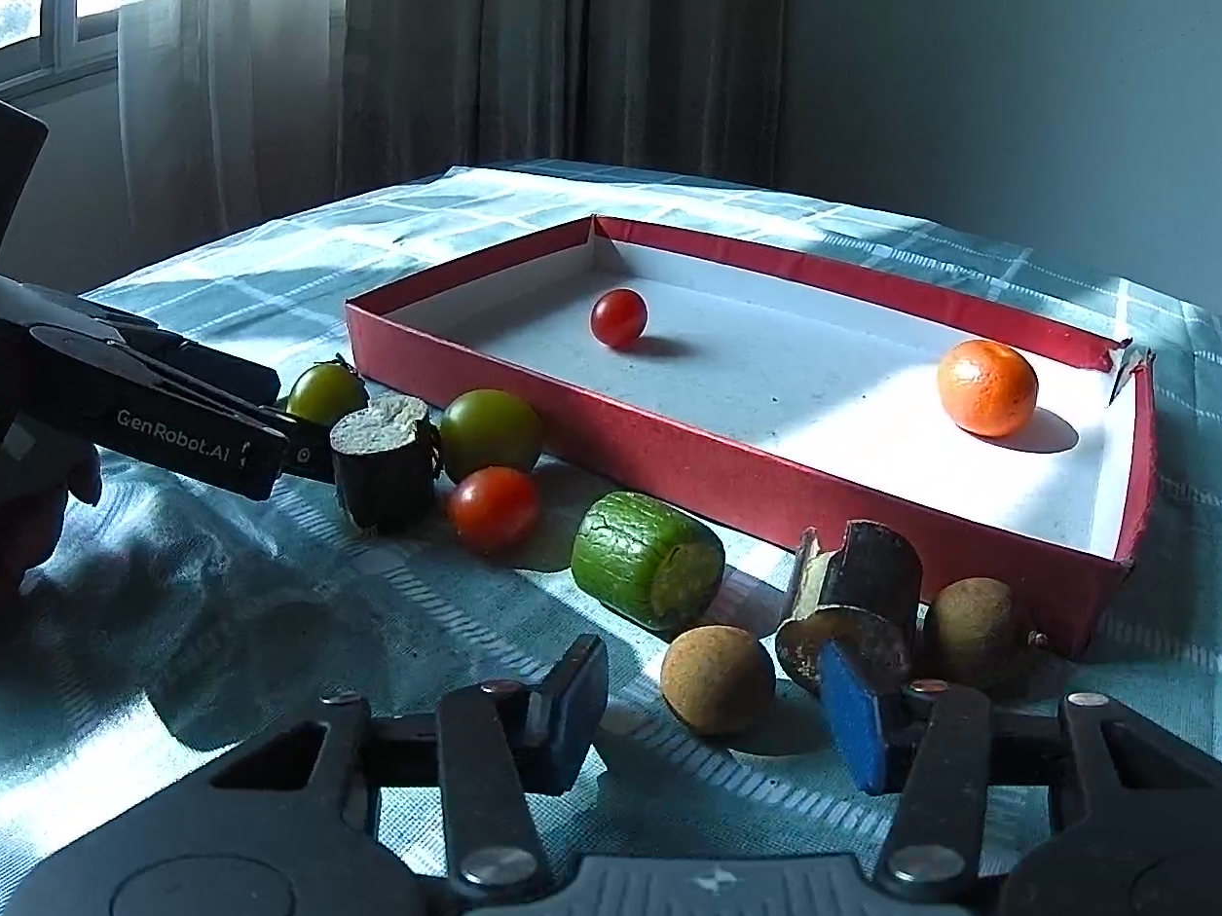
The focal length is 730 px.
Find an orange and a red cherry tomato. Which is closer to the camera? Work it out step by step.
Orange: at (989, 384), depth ≈ 27.6 cm
Red cherry tomato: at (621, 310), depth ≈ 32.7 cm
Depths: 27.6 < 32.7
Answer: orange
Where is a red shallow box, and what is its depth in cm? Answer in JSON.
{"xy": [772, 402], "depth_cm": 30.4}
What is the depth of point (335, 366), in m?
0.248
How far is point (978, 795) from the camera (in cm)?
6.7
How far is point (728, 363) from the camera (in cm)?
33.0
